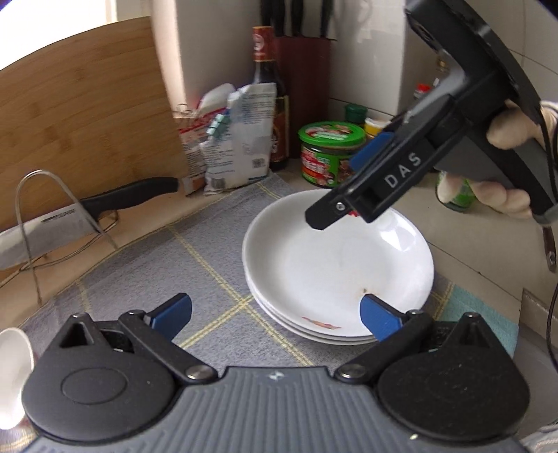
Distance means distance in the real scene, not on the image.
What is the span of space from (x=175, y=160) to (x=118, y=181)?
0.083 m

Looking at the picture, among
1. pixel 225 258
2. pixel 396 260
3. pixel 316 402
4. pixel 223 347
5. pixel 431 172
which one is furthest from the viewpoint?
pixel 431 172

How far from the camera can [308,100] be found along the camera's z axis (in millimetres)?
409

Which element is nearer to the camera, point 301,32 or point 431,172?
point 301,32

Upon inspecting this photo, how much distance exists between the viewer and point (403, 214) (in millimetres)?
348

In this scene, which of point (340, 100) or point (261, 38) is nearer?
point (261, 38)

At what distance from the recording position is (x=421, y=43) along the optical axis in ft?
0.996

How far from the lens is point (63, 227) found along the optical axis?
233mm

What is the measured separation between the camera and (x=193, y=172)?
37.8 cm

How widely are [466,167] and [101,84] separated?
0.384 metres

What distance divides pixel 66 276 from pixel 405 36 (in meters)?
0.614

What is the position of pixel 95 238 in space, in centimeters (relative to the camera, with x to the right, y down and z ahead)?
(-22.5, 0.5, 26.8)

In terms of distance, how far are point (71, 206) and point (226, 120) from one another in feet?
0.770

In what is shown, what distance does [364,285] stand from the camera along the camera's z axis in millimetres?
235

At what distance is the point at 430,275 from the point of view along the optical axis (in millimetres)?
202

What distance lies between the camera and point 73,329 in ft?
0.227

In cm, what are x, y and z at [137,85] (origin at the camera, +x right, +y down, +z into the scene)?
(-17.7, -19.1, 25.9)
